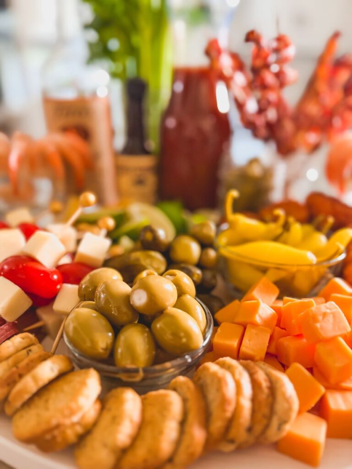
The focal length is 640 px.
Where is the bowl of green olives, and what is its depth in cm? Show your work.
Pixel: (138, 326)
Opposite edges: (65, 325), (211, 329)
Size in pixels = sqrt((211 - 65)^2 + (329 - 325)^2) = 146 px
Physical size ≈ 8.9 cm
Distance from the camera = focal length * physical size / size in pixels = 640 * 8.9 / 146 = 39.0 cm
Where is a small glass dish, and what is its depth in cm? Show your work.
Pixel: (145, 373)
Opposite edges: (77, 367), (206, 351)
Size in pixels = sqrt((206 - 77)^2 + (367 - 351)^2) = 130 px
Physical size ≈ 7.7 cm
Distance from the camera = focal length * physical size / size in pixels = 640 * 7.7 / 130 = 37.9 cm
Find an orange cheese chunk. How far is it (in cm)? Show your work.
Pixel: (305, 386)
Opposite edges: (293, 363), (314, 406)
Size in pixels = sqrt((314 - 293)^2 + (406 - 363)^2) = 48 px
Physical size ≈ 2.8 cm
Distance from the camera = focal length * physical size / size in pixels = 640 * 2.8 / 48 = 37.3 cm
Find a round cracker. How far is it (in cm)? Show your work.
Pixel: (241, 406)
Opposite edges: (237, 362), (237, 447)
Size in pixels = 447 - 362 = 85 px
Physical size ≈ 4.6 cm
Distance from the camera = focal length * physical size / size in pixels = 640 * 4.6 / 85 = 34.6 cm
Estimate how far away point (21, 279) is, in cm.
44.7
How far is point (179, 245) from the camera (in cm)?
49.7
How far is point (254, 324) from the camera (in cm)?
42.0
